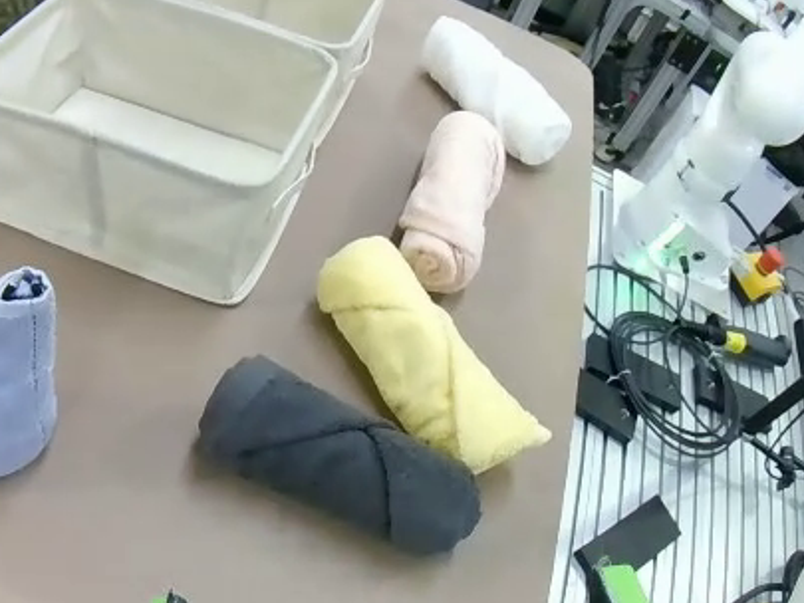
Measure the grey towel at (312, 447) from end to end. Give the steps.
Real size ≈ 20.7 cm
Endpoints: (211, 394), (471, 531)
Apparent size = √((471 - 211)² + (531 - 394)²) = 294 px
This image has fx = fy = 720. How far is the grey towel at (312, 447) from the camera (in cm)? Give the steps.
Depth = focal length · real size / apparent size = 720 · 20.7 / 294 = 50.7 cm
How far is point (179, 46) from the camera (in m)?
0.641
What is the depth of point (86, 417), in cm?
53.3
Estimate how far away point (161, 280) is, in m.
0.604
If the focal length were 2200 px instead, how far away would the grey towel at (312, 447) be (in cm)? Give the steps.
Depth = focal length · real size / apparent size = 2200 · 20.7 / 294 = 154.9 cm
